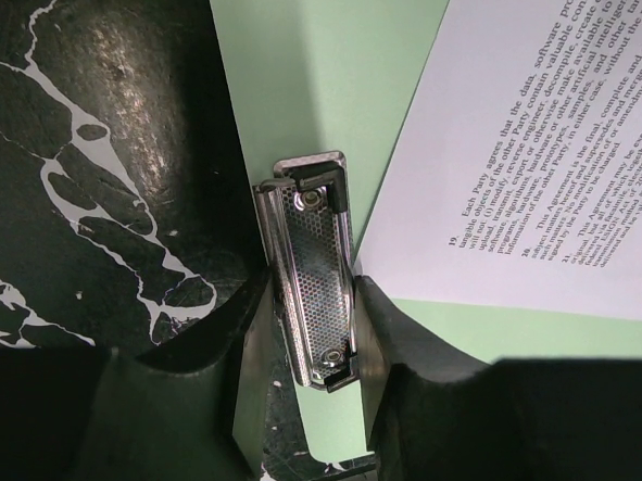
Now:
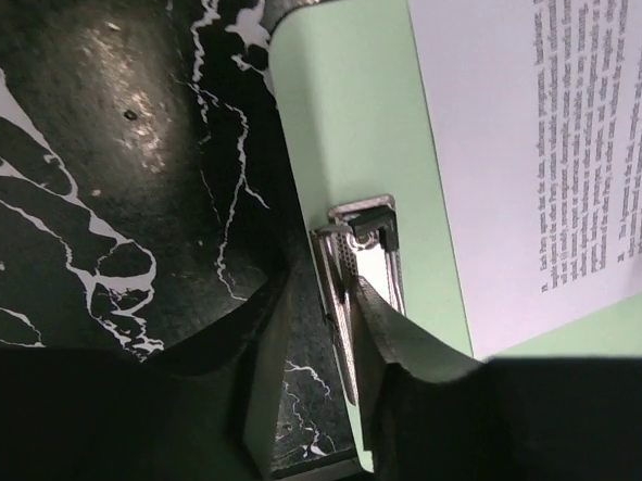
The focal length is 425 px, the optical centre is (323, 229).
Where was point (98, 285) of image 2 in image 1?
[162, 313]
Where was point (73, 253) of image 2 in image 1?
[144, 285]
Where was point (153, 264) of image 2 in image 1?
[214, 296]
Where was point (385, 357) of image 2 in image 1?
on the gripper
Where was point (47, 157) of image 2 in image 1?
[135, 202]
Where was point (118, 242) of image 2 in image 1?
[186, 276]
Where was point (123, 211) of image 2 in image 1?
[194, 249]
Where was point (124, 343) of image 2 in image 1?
hidden
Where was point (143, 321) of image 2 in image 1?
hidden
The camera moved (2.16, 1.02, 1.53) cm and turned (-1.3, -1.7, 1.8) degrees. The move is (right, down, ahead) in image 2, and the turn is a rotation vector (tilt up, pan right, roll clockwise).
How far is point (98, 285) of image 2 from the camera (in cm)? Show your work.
Match in image 1: (162, 313)
Lens distortion: small
Corrected for the turn = (162, 313) rotated by (1.3, 1.7, -1.8) degrees = (179, 307)
Disparity in x = 179 − 98 = 81 px
Pixels from centre = 179 − 323 = -144 px
Depth = (focal length × move right − pixels from centre × move ahead) / disparity = (425 × 2.16 − (-144) × 1.53) / 81 = (918 − (-220.32)) / 81 = 1138.32 / 81 = 14.1 cm
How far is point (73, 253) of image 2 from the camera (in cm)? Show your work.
Match in image 1: (144, 285)
Lens distortion: small
Corrected for the turn = (144, 285) rotated by (1.3, 1.7, -1.8) degrees = (161, 280)
Disparity in x = 161 − 73 = 88 px
Pixels from centre = 161 − 323 = -162 px
Depth = (focal length × move right − pixels from centre × move ahead) / disparity = (425 × 2.16 − (-162) × 1.53) / 88 = (918 − (-247.86)) / 88 = 1165.86 / 88 = 13.2 cm
